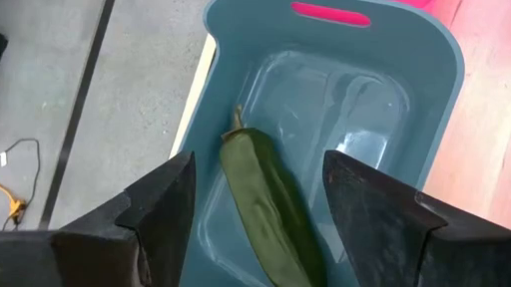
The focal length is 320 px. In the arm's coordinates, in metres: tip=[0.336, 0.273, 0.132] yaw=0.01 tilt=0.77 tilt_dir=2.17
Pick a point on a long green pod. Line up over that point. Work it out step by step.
Long green pod: pixel (267, 202)
Going straight down, the gripper lands at: (336, 184)
Error right in the image ≈ -0.038 m
Error up in the image ≈ -0.012 m
Image right, in the arm's axes = (cos(yaw), sin(yaw)) = (cos(0.01), sin(0.01)) = (1.000, 0.010)
Image up, in the arm's axes = (-sin(yaw), cos(yaw)) = (-0.010, 1.000)
Move = error right × image right + error up × image up = -0.038 × (1.000, 0.010) + (-0.012) × (-0.010, 1.000) = (-0.038, -0.012) m
New position = tip + move = (0.336, 0.273) + (-0.038, -0.012) = (0.298, 0.261) m
Distance to move = √((-0.038)² + (-0.012)²) = 0.040 m
Lined up before moving (within 0.02 m)? 0.040 ≥ 0.02, so no
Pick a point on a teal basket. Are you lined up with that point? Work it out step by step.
Teal basket: pixel (426, 38)
Going straight down, the gripper lands at: (336, 184)
Error right in the image ≈ 0.061 m
Error up in the image ≈ 0.062 m
Image right, in the arm's axes = (cos(yaw), sin(yaw)) = (cos(0.01), sin(0.01)) = (1.000, 0.010)
Image up, in the arm's axes = (-sin(yaw), cos(yaw)) = (-0.010, 1.000)
Move = error right × image right + error up × image up = 0.061 × (1.000, 0.010) + 0.062 × (-0.010, 1.000) = (0.060, 0.063) m
New position = tip + move = (0.336, 0.273) + (0.060, 0.063) = (0.396, 0.336) m
Distance to move = √(0.060² + 0.063²) = 0.087 m
Lined up (within 0.02 m)? 0.087 ≥ 0.02, so no
